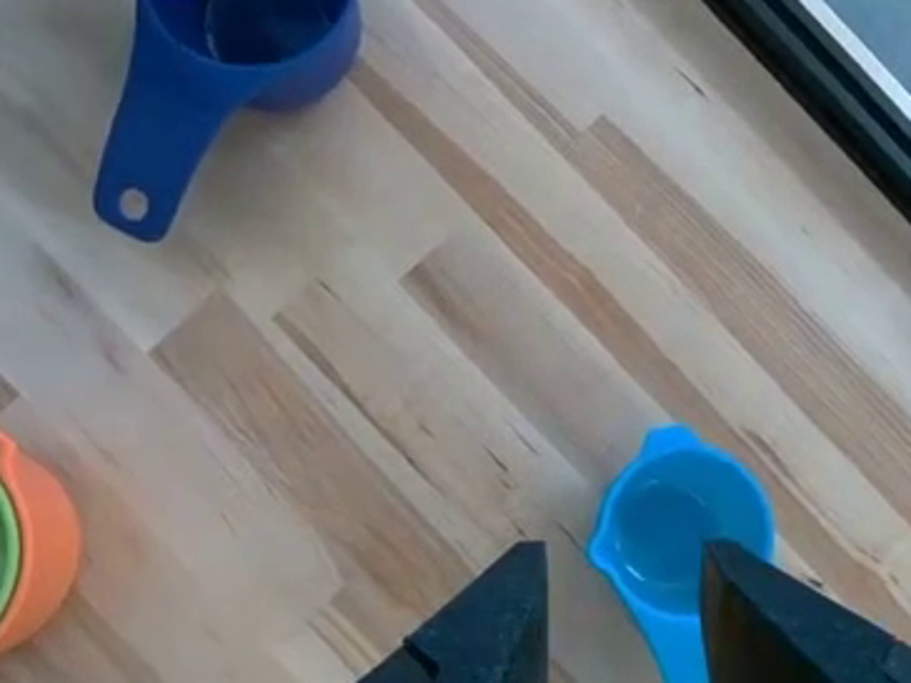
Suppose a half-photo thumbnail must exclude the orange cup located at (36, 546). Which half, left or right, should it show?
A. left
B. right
B
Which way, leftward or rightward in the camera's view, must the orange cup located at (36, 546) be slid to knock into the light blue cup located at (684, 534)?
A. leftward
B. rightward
B
